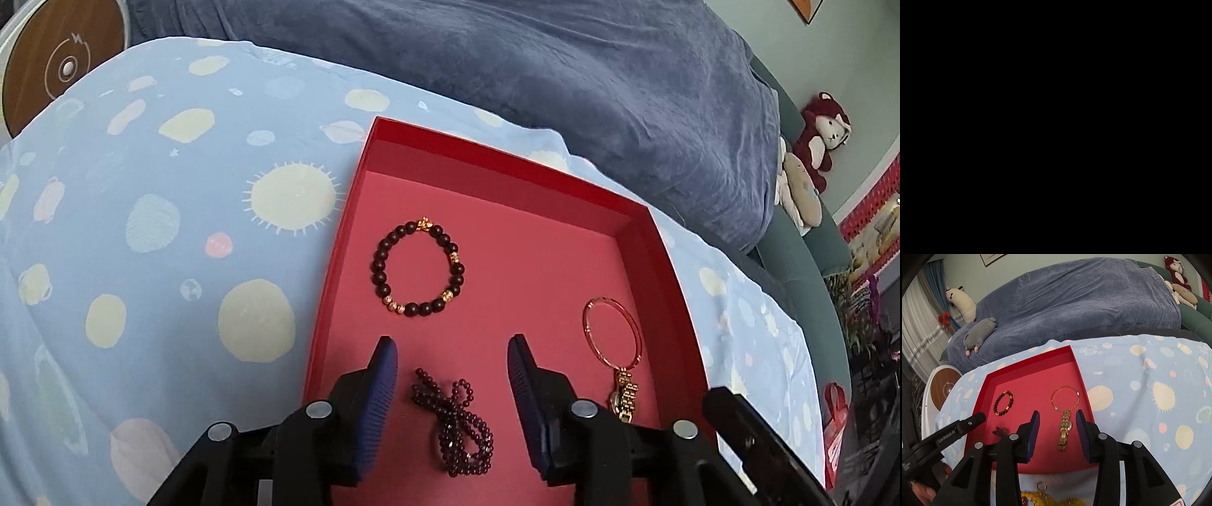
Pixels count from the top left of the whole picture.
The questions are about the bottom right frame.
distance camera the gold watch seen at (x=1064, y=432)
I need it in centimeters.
17.8 cm
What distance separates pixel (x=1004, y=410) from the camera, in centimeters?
24.8 cm
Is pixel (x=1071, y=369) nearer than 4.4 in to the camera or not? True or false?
false
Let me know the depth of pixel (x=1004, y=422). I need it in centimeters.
23.3 cm
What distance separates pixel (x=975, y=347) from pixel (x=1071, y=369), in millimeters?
1020 mm
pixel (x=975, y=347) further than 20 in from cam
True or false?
true
